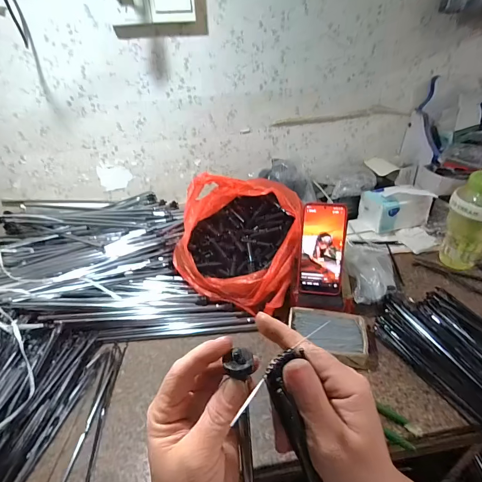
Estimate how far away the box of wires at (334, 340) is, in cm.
54.9
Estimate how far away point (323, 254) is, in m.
0.567
